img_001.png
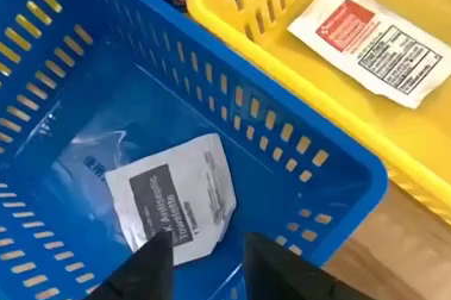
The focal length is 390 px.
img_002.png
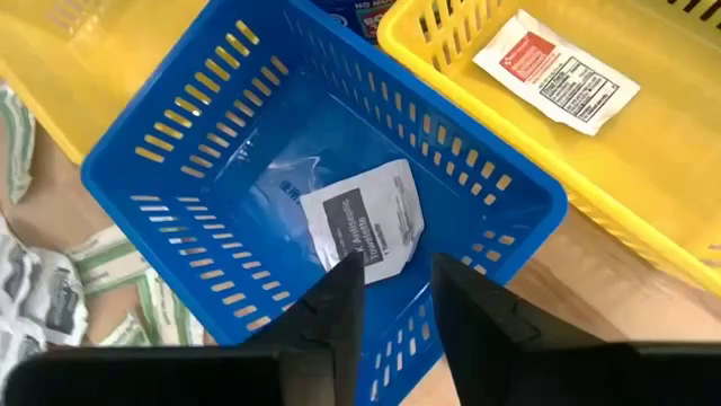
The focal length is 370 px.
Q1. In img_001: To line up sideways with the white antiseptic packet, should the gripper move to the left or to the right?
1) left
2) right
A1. 2)

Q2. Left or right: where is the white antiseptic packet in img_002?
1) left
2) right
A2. 2)

